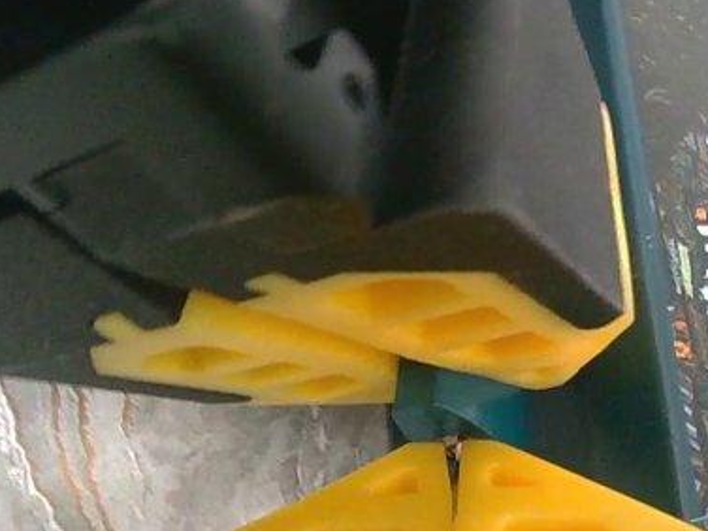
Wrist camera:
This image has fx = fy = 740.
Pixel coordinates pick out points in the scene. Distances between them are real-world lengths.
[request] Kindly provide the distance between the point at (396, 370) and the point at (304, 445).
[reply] roughly 6.4 centimeters
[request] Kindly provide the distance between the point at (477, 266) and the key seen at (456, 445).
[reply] roughly 4.0 centimeters
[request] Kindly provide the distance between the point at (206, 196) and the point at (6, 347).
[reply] roughly 4.0 centimeters
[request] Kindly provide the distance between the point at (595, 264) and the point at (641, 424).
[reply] roughly 4.2 centimeters
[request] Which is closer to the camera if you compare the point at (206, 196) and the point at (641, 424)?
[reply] the point at (206, 196)
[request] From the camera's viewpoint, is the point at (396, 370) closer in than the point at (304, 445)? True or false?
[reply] true
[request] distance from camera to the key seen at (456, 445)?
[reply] roughly 9.1 centimeters
